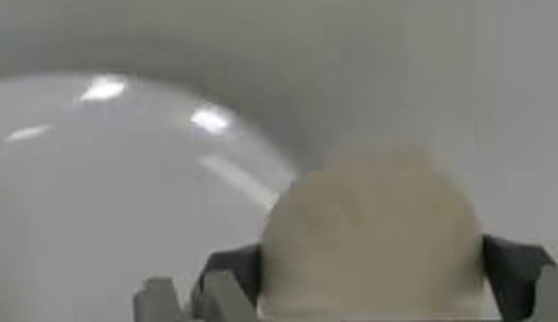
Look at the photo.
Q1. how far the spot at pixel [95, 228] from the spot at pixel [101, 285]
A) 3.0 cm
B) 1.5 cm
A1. A

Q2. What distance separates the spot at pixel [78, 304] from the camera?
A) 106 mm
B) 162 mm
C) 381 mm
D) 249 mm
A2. C

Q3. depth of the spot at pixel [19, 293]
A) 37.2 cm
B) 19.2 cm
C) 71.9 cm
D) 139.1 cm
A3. A

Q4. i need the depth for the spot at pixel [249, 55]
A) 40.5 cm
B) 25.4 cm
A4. A

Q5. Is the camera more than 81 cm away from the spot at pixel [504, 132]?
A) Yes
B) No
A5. B

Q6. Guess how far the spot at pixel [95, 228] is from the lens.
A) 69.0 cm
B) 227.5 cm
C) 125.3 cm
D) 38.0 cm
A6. D

